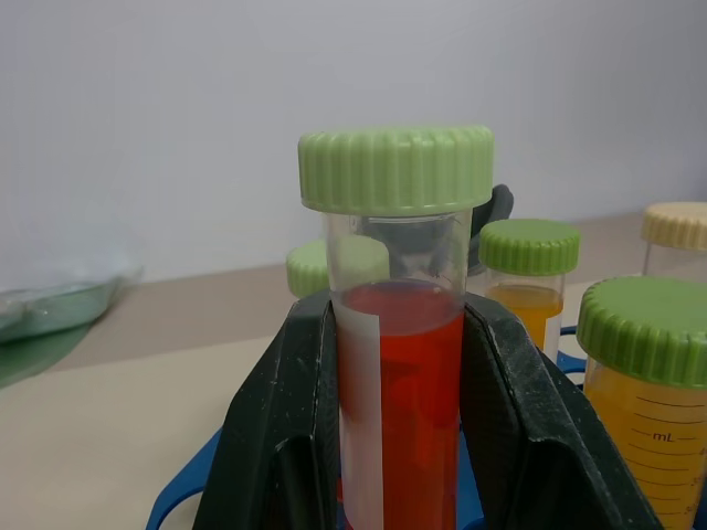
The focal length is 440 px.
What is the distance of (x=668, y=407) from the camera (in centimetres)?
9.6

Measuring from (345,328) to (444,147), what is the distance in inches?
1.45

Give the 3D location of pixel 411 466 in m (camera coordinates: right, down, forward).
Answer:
(0.012, 0.040, 0.087)

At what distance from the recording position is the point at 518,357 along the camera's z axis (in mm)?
74

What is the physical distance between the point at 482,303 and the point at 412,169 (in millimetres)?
36

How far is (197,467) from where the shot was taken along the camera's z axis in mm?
153

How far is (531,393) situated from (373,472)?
3.9 centimetres

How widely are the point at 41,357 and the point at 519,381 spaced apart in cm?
41.1

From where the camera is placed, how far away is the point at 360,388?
0.274 feet

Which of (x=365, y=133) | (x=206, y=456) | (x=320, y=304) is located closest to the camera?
(x=365, y=133)

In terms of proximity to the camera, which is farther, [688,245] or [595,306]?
[688,245]

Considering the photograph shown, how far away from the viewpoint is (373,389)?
0.268 feet

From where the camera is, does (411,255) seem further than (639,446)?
No

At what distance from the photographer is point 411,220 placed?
2.86 inches

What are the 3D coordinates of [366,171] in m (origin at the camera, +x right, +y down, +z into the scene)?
(0.002, -0.014, 0.067)

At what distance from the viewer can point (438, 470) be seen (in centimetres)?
9.0

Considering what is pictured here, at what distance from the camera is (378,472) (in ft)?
0.290

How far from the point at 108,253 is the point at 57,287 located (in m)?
0.064

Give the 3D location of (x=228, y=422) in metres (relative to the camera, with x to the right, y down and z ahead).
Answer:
(-0.018, 0.023, 0.065)

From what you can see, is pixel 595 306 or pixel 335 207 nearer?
pixel 335 207

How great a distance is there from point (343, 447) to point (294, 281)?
6.2 centimetres

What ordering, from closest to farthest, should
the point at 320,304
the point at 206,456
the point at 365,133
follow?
the point at 365,133, the point at 320,304, the point at 206,456

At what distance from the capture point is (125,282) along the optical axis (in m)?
0.500
